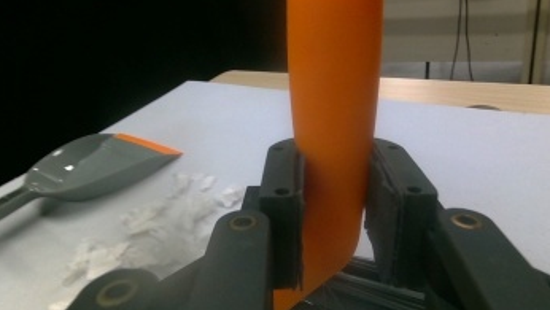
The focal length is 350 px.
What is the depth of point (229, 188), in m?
0.360
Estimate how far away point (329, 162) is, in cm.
8.8
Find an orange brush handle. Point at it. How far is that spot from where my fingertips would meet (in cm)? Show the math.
Where the fingertips would meet: at (328, 167), depth ~ 11.2 cm
Orange brush handle: at (333, 3), depth ~ 7.2 cm
Ahead = object depth - fingertip depth = 7.2 - 11.2 = -4.0 cm
Right of the fingertips ~ -0.2 cm
Down from the fingertips ~ -3.7 cm
Distance = sqrt(ahead**2 + right**2 + down**2) = sqrt((-4.0)**2 + (-0.2)**2 + (-3.7)**2) = 5.5 cm
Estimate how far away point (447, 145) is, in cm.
32.9
